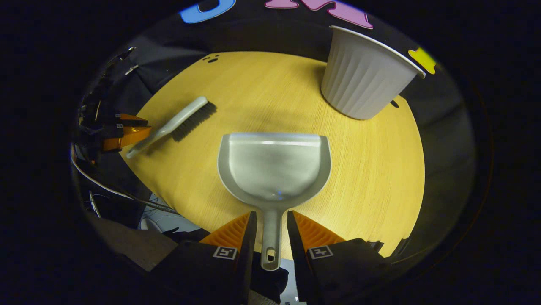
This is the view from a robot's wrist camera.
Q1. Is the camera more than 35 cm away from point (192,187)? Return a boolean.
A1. False

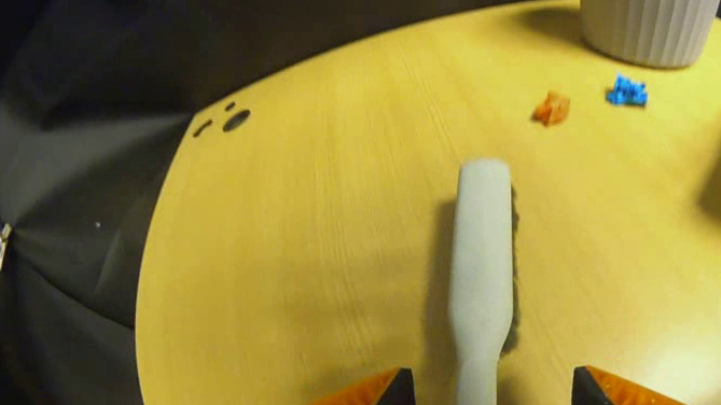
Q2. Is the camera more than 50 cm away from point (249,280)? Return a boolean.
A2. False

